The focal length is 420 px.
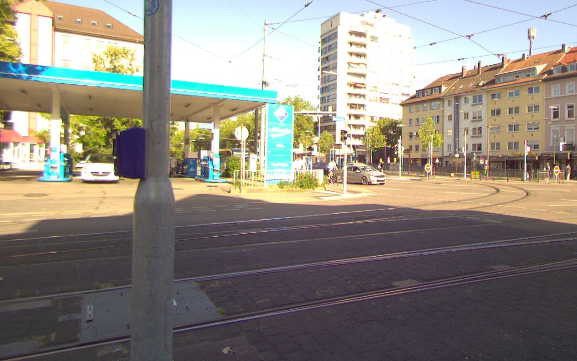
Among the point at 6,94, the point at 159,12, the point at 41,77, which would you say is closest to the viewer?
the point at 159,12

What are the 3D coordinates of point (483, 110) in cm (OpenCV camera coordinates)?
(3397, -1173, 6886)

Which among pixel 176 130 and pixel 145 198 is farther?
pixel 176 130

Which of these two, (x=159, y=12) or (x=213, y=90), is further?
(x=213, y=90)

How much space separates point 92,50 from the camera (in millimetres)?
52372

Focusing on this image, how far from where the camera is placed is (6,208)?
12.9 m

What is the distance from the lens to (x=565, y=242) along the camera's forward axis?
22.2ft

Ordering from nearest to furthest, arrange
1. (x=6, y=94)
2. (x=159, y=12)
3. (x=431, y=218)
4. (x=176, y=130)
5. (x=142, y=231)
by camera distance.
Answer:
(x=159, y=12), (x=142, y=231), (x=431, y=218), (x=6, y=94), (x=176, y=130)

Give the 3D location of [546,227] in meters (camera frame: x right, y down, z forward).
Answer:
(5.50, 0.98, 8.41)

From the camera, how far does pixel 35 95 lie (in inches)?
1037

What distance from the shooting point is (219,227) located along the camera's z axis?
8.46 m

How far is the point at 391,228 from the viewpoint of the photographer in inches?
324

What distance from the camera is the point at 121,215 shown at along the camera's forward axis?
10827mm

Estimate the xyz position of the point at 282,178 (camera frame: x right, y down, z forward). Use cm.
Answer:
(-25, -9, 1919)

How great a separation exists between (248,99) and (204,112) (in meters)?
9.25

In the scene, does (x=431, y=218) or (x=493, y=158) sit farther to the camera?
(x=493, y=158)

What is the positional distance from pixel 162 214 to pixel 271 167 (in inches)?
340

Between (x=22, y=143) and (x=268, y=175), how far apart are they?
1587 inches

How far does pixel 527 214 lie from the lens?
10486 mm

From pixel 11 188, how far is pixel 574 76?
2544 inches

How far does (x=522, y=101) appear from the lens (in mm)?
62043

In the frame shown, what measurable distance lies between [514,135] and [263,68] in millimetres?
49247

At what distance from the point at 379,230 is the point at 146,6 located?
7065 mm
